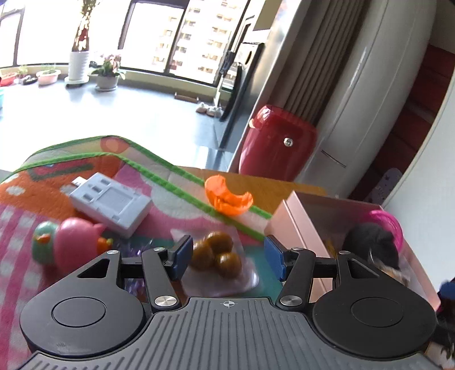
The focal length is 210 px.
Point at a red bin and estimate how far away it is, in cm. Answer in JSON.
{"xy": [280, 141], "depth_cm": 71.5}
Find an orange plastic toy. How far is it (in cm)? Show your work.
Pixel: (228, 203)
Endpoints: (204, 184), (247, 210)
Size in the image = √((247 − 204)² + (210 − 184)²) = 50 px
Real size ≈ 5.8 cm
Distance = focal length × real size ÷ size in the image = 210 × 5.8 ÷ 50 = 24.4 cm
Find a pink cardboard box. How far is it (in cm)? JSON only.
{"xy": [304, 220], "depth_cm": 18.9}
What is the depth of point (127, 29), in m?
1.89
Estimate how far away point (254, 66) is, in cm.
119.3
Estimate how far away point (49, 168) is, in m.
0.20
